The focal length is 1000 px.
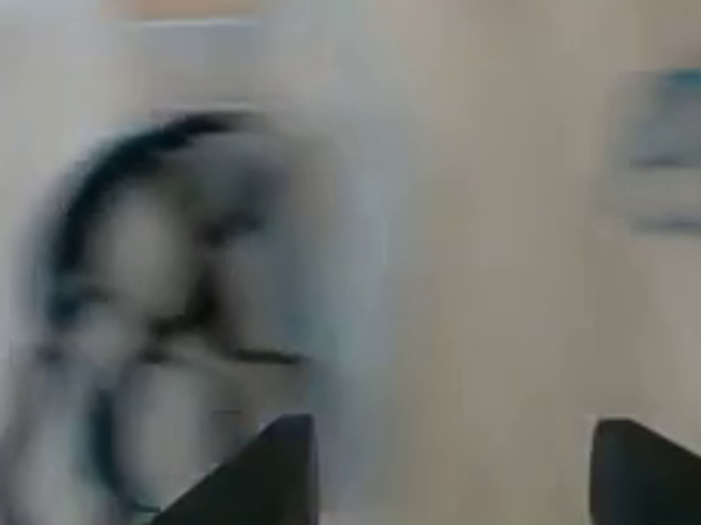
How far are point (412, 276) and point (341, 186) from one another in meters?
0.039

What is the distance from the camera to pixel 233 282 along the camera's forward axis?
12.85 inches

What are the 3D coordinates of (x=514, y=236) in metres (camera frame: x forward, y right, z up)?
(0.301, 0.049, 0.008)

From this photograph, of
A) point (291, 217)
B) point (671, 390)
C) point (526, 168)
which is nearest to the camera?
point (671, 390)

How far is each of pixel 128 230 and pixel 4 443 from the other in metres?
0.085

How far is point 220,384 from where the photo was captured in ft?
1.049

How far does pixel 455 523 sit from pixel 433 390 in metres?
0.039

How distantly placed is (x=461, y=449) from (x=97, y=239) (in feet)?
0.483

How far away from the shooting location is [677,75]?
29.5 centimetres

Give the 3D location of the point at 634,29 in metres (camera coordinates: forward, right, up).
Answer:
(0.303, 0.086, 0.071)

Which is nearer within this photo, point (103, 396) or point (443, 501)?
point (443, 501)

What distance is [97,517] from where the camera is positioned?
0.325 metres

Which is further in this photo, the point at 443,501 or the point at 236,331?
the point at 236,331

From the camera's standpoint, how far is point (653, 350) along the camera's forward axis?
0.916 ft

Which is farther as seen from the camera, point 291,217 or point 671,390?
point 291,217

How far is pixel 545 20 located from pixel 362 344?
4.57 inches

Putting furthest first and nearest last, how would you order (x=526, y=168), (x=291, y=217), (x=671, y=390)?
(x=291, y=217) > (x=526, y=168) > (x=671, y=390)

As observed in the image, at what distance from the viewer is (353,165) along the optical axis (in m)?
0.324

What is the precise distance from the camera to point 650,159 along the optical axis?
0.292 m

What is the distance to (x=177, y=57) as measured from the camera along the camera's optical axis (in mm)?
357

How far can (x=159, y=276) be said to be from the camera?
336 millimetres

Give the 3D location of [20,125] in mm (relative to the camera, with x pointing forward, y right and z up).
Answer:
(374, -122, 51)

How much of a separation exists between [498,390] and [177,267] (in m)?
0.115
